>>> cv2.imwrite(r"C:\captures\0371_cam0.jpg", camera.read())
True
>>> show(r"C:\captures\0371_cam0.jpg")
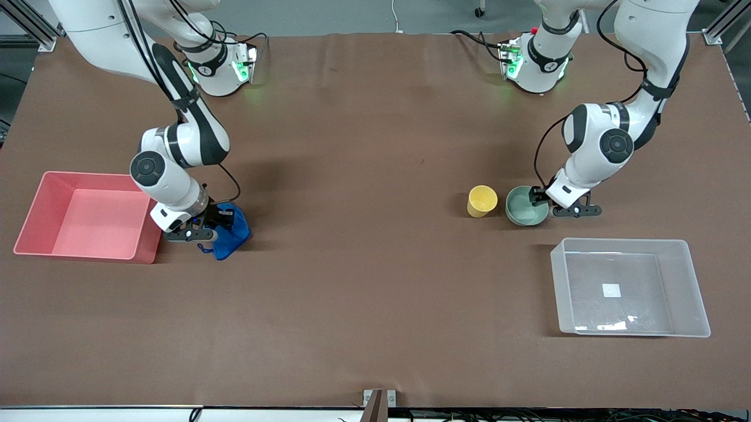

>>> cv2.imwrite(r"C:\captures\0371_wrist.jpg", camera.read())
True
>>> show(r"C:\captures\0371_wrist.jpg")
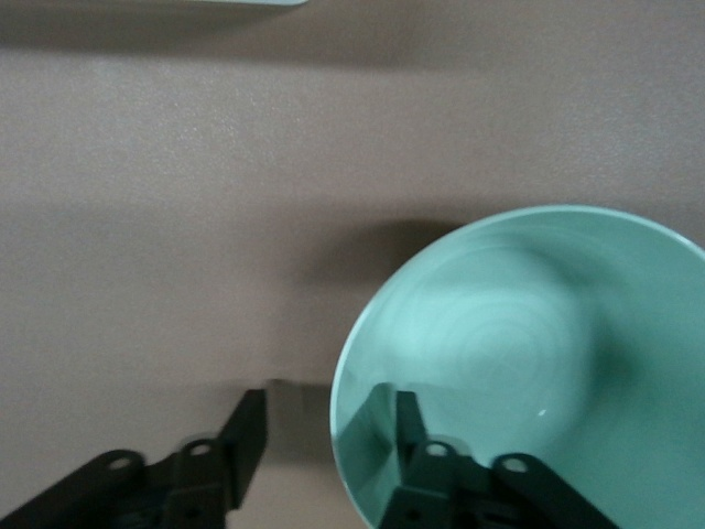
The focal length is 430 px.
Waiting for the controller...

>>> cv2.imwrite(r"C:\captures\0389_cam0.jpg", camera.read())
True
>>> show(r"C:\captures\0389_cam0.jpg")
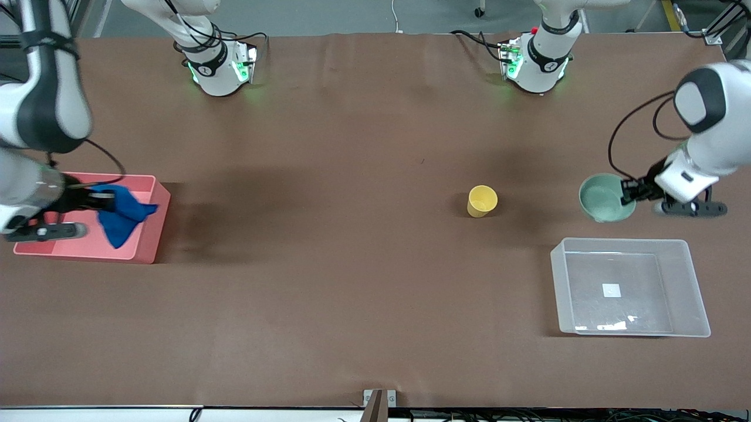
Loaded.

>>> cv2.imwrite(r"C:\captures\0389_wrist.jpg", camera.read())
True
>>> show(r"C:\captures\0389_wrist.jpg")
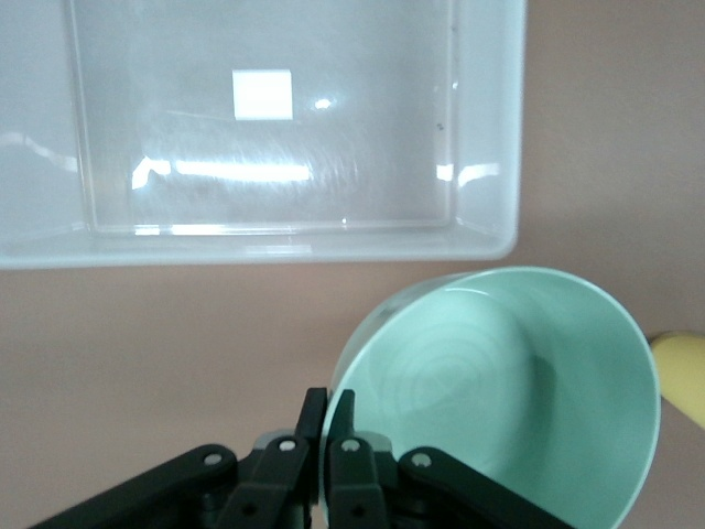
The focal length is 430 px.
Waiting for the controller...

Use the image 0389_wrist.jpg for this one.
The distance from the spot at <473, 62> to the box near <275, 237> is 20.0 centimetres.
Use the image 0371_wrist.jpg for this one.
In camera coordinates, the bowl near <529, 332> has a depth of 15.9 centimetres.
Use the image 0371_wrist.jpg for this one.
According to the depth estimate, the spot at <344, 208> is 15.1 centimetres from the camera.
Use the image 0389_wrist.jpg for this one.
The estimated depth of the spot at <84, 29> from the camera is 32.0 centimetres.
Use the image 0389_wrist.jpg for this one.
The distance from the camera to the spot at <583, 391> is 17.7 centimetres.
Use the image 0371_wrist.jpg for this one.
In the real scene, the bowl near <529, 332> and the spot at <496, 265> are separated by 2.9 centimetres, point to point.
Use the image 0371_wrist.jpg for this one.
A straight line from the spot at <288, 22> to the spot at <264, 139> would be 3.8 centimetres long.
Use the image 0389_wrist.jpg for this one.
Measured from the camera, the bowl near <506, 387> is 19.5 centimetres away.
